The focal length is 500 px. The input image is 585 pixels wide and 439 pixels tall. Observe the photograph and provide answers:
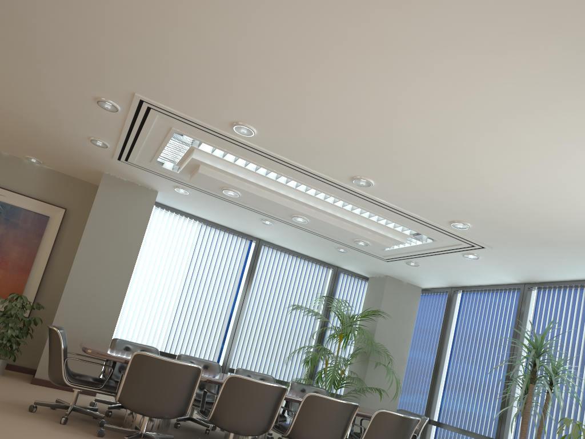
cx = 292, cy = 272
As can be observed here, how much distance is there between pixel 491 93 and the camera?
326 centimetres

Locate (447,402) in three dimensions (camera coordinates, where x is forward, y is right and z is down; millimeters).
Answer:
(8234, 2526, 2107)

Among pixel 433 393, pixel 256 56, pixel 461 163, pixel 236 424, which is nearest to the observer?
pixel 256 56

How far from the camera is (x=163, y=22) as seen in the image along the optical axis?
11.1 ft

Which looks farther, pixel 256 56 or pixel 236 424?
pixel 236 424

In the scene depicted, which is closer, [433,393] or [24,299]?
[24,299]

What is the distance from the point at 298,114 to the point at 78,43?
179 centimetres

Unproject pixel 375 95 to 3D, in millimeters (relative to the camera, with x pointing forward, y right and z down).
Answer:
(3606, 595, -1269)

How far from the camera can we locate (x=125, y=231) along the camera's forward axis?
23.7 ft

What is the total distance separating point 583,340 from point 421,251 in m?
2.31

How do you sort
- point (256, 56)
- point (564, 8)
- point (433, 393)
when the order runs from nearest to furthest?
point (564, 8)
point (256, 56)
point (433, 393)

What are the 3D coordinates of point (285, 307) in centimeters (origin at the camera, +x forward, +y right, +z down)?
(903, -12, 61)

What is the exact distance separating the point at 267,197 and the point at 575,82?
3558 mm

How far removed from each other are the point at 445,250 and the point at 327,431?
3.02m

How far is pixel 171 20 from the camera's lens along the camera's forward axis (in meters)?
3.34

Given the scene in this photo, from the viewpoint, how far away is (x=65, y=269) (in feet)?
25.3

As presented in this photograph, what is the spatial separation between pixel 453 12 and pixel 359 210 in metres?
3.61

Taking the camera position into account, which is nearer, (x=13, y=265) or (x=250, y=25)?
(x=250, y=25)

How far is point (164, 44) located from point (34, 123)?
3137 millimetres

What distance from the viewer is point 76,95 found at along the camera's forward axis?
16.0 ft

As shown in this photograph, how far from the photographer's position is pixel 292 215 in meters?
6.33

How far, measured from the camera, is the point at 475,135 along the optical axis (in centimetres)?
379

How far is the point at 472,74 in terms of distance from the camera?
10.2ft
